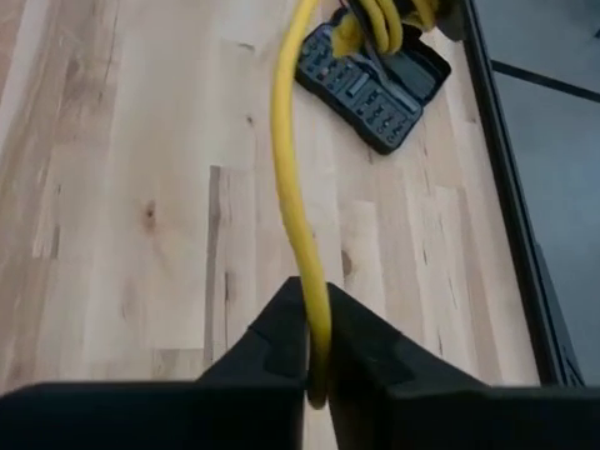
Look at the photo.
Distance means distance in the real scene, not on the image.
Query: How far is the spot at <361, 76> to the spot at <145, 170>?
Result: 26.2 cm or so.
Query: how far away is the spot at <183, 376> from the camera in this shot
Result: About 30.6 cm.
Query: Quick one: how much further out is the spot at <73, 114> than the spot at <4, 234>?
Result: Just about 5.1 cm.
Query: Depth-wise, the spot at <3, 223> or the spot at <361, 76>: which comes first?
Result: It's the spot at <3, 223>.
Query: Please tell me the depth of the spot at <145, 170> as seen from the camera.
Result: Maybe 34.9 cm.
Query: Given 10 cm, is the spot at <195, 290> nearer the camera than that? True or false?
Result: false
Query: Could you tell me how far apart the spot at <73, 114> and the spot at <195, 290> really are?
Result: Around 18.7 cm, point to point.
